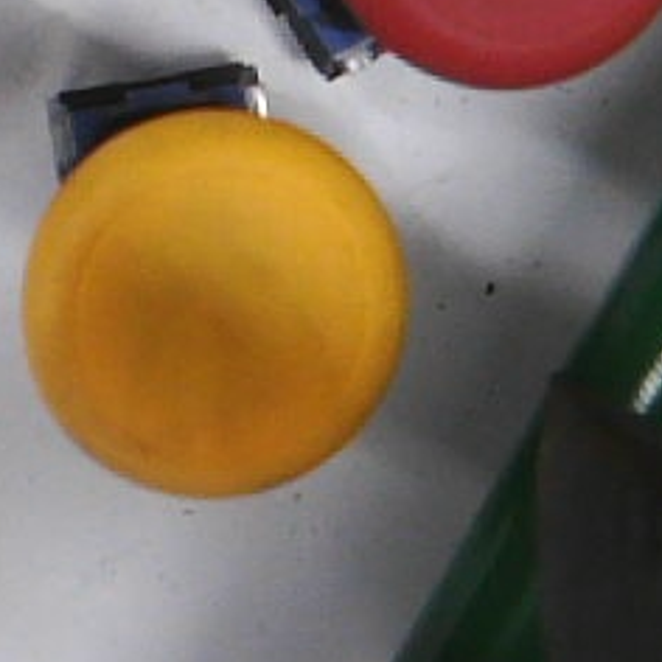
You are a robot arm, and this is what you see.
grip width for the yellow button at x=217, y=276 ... 38 mm.
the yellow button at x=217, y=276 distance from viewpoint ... 133 mm.
